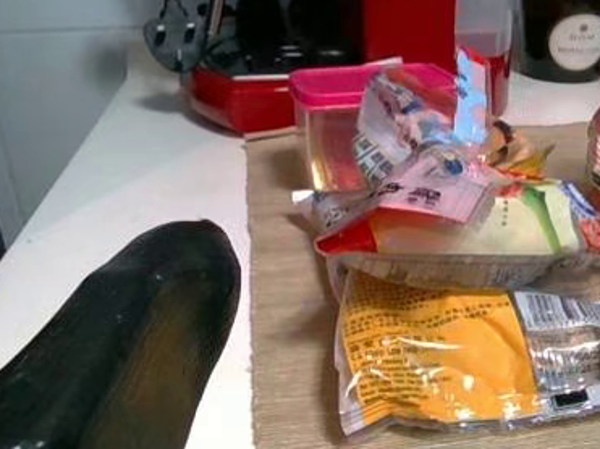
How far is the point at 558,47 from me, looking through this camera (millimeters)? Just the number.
572

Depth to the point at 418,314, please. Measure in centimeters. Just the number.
21.0

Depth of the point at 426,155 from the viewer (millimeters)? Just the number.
218

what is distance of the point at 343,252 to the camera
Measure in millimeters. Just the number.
195

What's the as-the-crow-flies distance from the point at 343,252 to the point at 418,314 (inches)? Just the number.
1.4

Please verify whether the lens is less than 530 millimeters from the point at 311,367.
yes

